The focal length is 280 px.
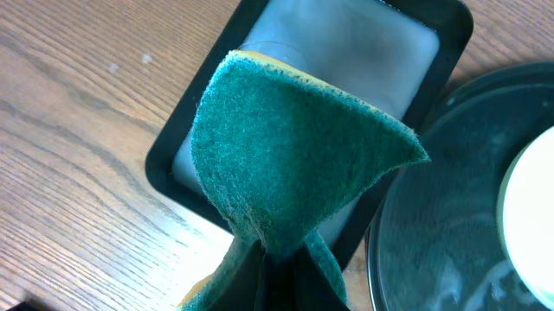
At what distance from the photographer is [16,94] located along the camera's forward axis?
0.891 ft

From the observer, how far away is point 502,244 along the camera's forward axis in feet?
0.868

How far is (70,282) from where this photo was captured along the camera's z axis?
0.858 feet

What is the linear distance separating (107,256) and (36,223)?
0.075m

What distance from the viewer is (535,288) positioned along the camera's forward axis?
258mm

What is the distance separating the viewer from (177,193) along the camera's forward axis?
0.793 feet

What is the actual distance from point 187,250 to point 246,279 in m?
0.222

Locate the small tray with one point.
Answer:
(446, 52)

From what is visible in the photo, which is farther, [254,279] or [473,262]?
[473,262]

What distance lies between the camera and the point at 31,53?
27.4 cm

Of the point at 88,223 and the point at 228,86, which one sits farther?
the point at 88,223

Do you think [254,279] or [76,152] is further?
[76,152]

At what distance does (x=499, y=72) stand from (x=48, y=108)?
440 mm

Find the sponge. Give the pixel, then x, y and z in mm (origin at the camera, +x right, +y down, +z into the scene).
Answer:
[294,155], at (5, 0, 84)

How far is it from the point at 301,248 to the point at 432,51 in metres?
0.275

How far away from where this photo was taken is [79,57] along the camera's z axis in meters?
0.275

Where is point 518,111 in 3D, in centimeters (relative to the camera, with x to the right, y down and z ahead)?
(23.4, -4.3, 27.2)

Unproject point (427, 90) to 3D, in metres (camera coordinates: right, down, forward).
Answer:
(0.143, -0.064, 0.270)

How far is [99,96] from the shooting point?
273 mm
